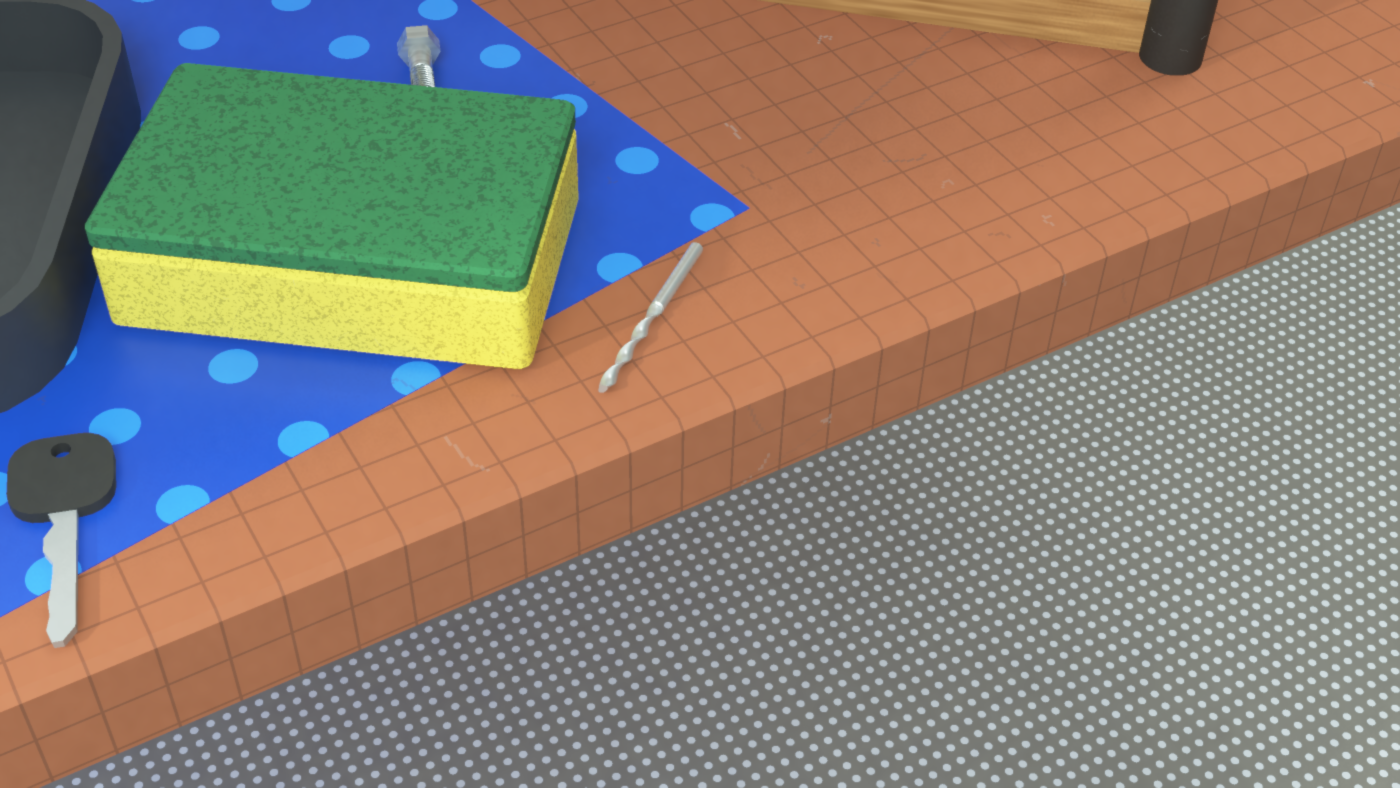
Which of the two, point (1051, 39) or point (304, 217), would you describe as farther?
point (1051, 39)

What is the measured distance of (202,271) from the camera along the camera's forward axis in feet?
1.256

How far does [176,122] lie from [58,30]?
7.0 centimetres

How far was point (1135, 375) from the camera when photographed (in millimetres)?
1381

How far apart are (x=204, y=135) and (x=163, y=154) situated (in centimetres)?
1.0

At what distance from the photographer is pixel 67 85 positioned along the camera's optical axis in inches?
17.98

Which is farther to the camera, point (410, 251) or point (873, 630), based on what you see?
point (873, 630)

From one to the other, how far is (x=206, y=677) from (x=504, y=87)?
17.8cm

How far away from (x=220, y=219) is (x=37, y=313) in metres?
0.042

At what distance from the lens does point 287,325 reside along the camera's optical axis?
15.39 inches

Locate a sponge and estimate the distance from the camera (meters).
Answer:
[341,215], 0.384 meters

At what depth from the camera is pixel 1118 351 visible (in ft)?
4.589

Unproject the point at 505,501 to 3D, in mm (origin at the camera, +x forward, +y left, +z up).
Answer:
(370, 39, -22)

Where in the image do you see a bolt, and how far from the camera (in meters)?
[419, 53], 0.462 meters

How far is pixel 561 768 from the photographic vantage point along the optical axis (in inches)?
44.41

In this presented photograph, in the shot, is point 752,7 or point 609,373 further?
point 752,7

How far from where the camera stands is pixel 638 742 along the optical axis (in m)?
1.142

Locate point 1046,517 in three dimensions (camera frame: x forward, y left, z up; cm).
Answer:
(127.9, -24.2, -8.6)

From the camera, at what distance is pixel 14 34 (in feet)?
1.485
